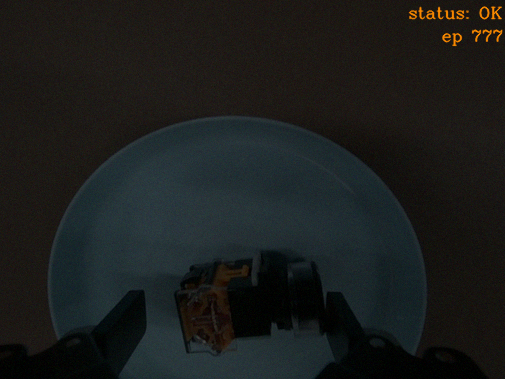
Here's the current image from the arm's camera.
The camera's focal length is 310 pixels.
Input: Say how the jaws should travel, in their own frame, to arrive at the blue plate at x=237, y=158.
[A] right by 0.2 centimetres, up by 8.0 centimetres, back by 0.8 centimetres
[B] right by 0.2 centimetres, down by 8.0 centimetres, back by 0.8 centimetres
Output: A
